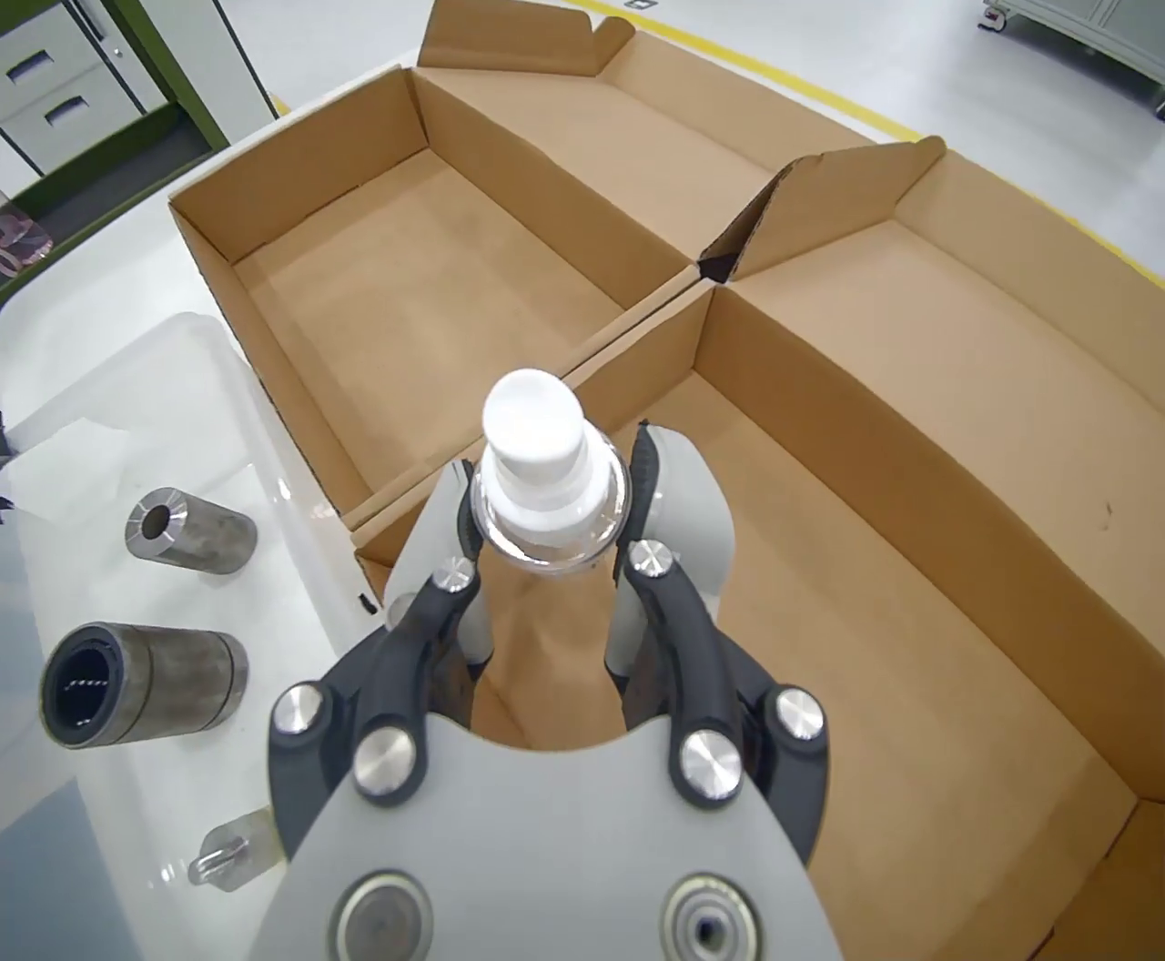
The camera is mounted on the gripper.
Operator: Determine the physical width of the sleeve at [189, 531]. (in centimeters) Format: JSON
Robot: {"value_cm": 3.8}
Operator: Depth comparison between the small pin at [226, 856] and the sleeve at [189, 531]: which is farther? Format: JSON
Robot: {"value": "sleeve"}
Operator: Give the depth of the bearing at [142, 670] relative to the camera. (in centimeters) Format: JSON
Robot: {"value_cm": 17.5}
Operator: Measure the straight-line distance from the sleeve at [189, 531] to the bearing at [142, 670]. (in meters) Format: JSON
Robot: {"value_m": 0.069}
